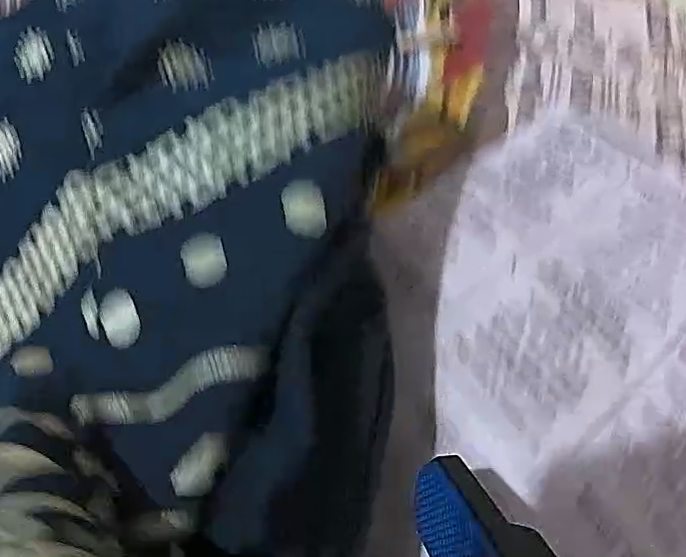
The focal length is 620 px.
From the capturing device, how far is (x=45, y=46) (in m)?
0.144

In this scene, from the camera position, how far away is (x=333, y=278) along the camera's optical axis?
132 mm

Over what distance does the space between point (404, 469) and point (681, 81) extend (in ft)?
0.574

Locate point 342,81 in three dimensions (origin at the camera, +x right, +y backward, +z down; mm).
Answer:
(1, -139, -46)

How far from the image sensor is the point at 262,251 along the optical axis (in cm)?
12.8

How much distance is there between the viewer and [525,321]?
15.5 centimetres

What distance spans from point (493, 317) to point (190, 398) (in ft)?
0.267

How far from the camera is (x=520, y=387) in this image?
146 millimetres

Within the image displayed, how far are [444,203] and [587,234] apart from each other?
0.045 m

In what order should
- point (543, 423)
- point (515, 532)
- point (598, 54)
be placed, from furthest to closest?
point (598, 54) > point (543, 423) > point (515, 532)

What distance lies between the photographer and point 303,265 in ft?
0.418

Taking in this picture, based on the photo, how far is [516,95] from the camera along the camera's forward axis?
22.3 centimetres

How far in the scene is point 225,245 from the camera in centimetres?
12.9

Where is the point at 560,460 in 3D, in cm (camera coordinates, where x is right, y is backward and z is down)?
(5.3, -13.5, 4.1)

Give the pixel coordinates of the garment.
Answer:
(59, 264)

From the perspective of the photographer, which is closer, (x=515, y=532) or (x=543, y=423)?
(x=515, y=532)

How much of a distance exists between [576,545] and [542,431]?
2.9 centimetres

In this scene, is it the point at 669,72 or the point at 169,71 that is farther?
the point at 669,72
